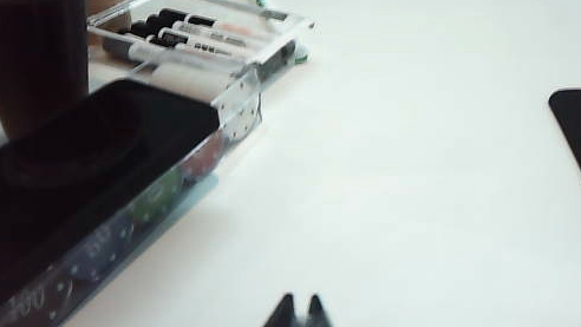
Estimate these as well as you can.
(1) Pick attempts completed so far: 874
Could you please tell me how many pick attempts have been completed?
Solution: 874 pick attempts.
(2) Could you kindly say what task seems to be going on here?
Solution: Unclear; the gripper is just over a table.
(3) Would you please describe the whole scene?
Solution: A bright white surface fills most of the view, with the dark tips of what looks like a gripper at the bottom edge. On the left, a black phone-like slab rests on a clear case of coloured poker chips, beside a dark cylindrical object and a clear tray of markers. Part of another black object shows at the right edge.
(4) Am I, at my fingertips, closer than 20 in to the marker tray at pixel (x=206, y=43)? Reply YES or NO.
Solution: YES.
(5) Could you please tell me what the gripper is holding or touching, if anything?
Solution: Nothing that can be seen.
